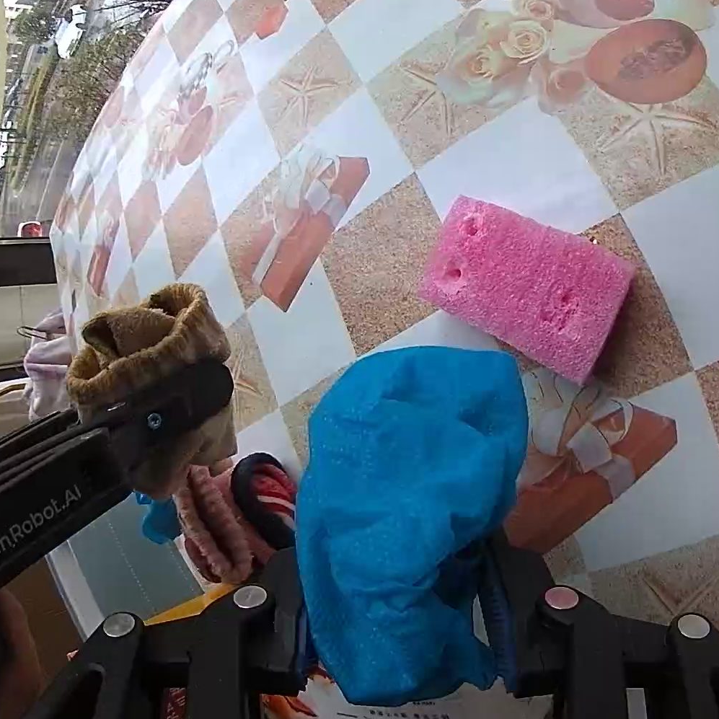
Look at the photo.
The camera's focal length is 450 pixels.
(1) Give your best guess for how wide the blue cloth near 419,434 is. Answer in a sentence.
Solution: The blue cloth near 419,434 has a width of 3.6 centimetres.
